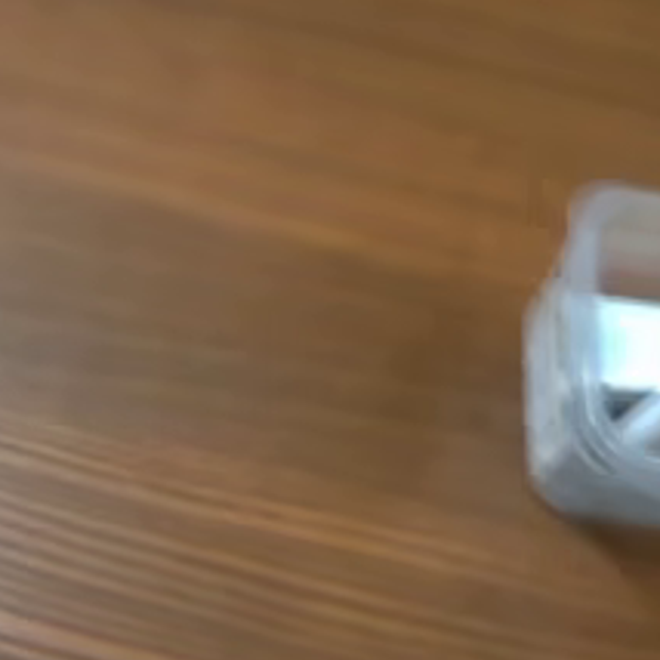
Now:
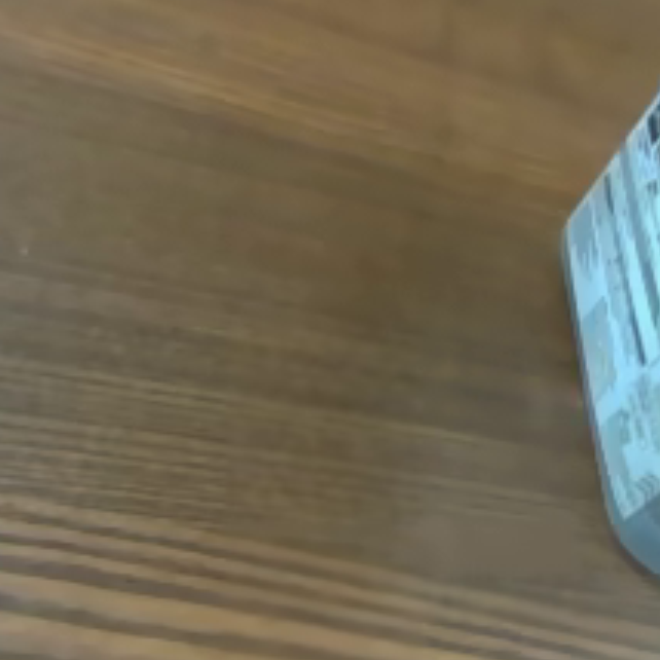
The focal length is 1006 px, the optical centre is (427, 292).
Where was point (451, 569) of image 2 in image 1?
[445, 503]
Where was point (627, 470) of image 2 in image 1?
[538, 457]
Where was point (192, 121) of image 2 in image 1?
[322, 259]
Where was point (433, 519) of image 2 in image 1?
[438, 479]
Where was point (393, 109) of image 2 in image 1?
[436, 240]
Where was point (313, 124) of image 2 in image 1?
[388, 255]
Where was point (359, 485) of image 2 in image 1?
[401, 460]
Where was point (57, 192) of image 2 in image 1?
[253, 306]
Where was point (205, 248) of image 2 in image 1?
[327, 334]
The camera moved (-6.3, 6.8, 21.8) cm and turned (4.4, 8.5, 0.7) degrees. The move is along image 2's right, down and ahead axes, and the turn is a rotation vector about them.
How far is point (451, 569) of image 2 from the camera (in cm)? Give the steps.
Match in image 1: (445, 503)
Lens distortion: small
Corrected for the turn = (445, 503) rotated by (-4.4, -8.5, -0.7) degrees = (297, 588)
Disparity in x = 297 − 451 = -154 px
Pixels from centre = 297 − 427 = -130 px
Depth = (focal length × move right − pixels from centre × move ahead) ÷ disparity = (1006 × (-6.3) − (-130) × 21.8) ÷ (-154) = (-6337.8 − (-2834)) ÷ (-154) = -3503.8 ÷ (-154) = 22.8 cm
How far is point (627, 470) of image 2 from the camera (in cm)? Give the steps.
Match in image 1: (538, 457)
Lens distortion: small
Corrected for the turn = (538, 457) rotated by (-4.4, -8.5, -0.7) degrees = (391, 536)
Disparity in x = 391 − 627 = -236 px
Pixels from centre = 391 − 427 = -36 px
Depth = (focal length × move right − pixels from centre × move ahead) ÷ disparity = (1006 × (-6.3) − (-36) × 21.8) ÷ (-236) = (-6337.8 − (-784.8)) ÷ (-236) = -5553 ÷ (-236) = 23.5 cm
